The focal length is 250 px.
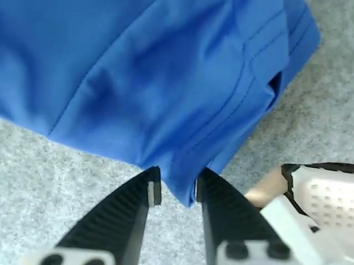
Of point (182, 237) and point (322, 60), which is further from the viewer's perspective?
point (182, 237)

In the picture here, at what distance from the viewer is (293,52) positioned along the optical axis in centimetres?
13.0

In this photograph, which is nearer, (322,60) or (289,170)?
(322,60)

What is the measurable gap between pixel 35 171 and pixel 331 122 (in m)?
0.178

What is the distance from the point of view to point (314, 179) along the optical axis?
0.523 feet

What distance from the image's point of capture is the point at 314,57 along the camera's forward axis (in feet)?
0.443

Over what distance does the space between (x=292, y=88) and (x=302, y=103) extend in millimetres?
12

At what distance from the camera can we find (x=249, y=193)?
171 millimetres

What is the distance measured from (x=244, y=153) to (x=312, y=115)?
0.149 feet

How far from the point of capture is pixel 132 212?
0.317ft

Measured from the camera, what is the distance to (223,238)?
0.083m

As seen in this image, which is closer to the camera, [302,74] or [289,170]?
[302,74]

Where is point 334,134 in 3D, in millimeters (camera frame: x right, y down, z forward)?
(100, 1, 158)

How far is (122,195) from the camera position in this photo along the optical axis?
0.106 m

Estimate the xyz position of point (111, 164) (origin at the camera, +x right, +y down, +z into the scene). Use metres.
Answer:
(-0.037, 0.018, 0.148)

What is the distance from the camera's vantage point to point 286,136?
0.505 feet

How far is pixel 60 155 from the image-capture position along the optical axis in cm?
14.1

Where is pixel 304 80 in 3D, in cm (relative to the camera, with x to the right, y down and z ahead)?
(7.2, -2.9, 14.0)

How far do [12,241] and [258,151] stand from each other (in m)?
0.167

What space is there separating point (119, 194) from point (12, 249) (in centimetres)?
11.2

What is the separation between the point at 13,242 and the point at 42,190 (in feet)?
0.151
